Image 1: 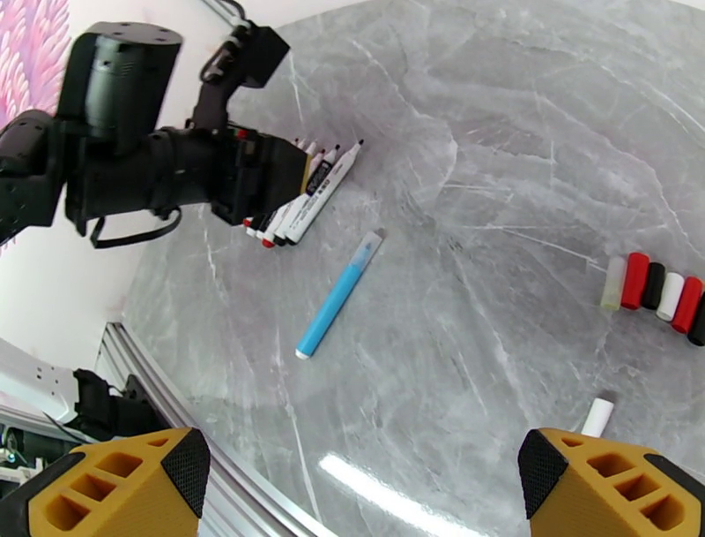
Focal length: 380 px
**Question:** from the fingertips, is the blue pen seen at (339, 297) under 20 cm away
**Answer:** Nope.

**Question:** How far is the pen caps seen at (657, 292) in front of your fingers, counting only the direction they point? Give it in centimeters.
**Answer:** 10.8 cm.

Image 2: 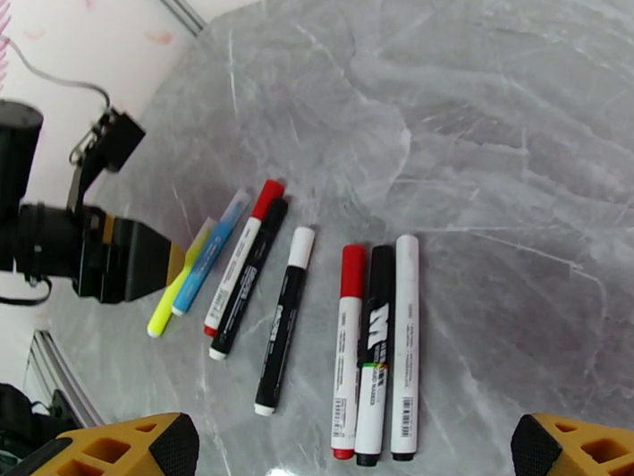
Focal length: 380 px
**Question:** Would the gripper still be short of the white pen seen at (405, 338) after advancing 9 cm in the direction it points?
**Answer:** Yep.

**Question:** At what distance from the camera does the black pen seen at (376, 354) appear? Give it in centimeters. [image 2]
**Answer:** 22.8 cm.

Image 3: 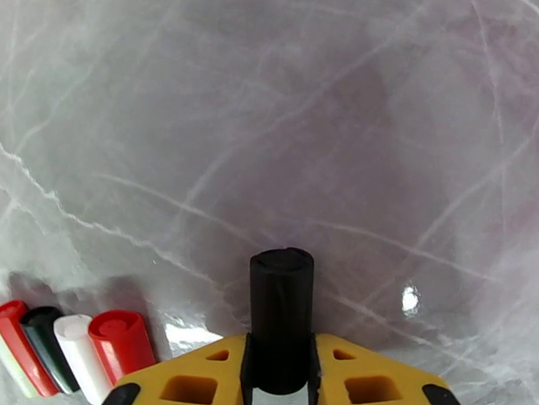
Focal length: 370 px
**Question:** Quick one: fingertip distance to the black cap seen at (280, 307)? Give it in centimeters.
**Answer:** 1.8 cm.

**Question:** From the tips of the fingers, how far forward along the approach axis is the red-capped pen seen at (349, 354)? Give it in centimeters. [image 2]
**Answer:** 12.3 cm.

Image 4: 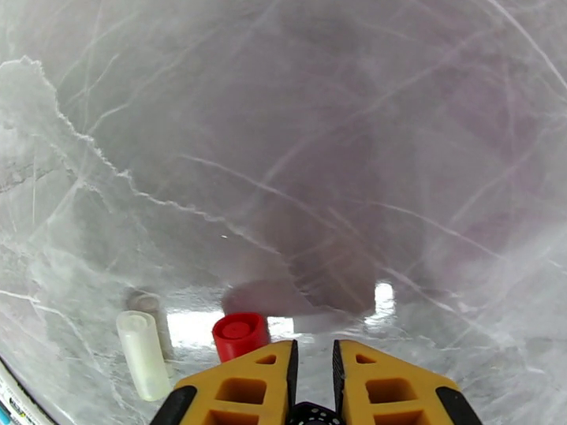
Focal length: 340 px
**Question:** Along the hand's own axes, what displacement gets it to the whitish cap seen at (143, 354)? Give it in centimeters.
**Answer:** 6.3 cm left / 1.1 cm down / 0.1 cm back.

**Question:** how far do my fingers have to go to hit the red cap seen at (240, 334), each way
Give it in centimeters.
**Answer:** 2.5 cm left / 0.1 cm up / 0.5 cm forward.

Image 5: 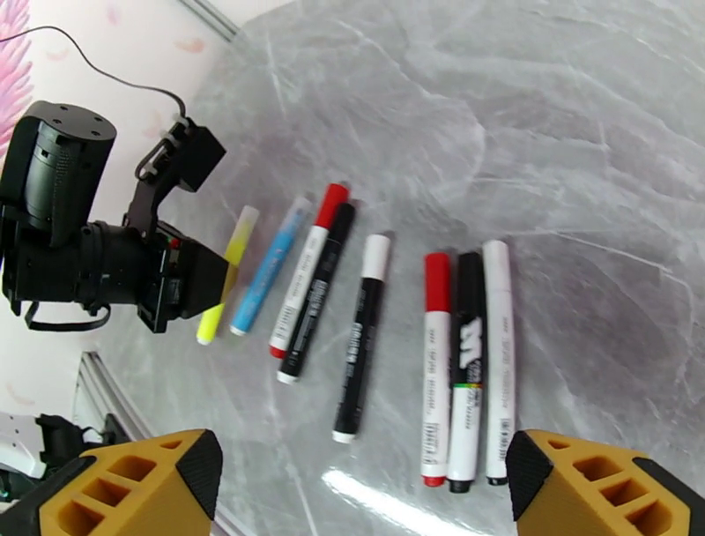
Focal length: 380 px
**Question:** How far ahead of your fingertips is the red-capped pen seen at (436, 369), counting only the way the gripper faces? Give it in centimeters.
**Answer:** 10.2 cm.

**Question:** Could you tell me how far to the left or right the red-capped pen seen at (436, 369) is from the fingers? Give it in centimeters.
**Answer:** 4.1 cm right.

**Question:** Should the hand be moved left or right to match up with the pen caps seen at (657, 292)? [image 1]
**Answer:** Right.

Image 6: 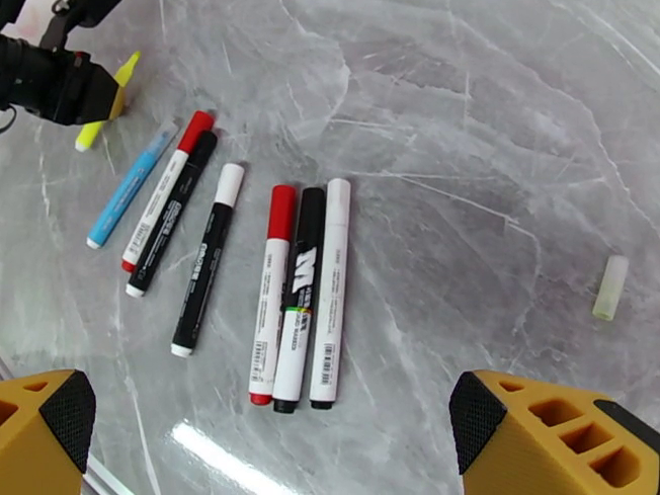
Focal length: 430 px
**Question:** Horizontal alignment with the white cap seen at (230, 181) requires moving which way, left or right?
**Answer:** Left.

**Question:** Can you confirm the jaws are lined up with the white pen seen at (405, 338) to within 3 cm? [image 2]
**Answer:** Nope.

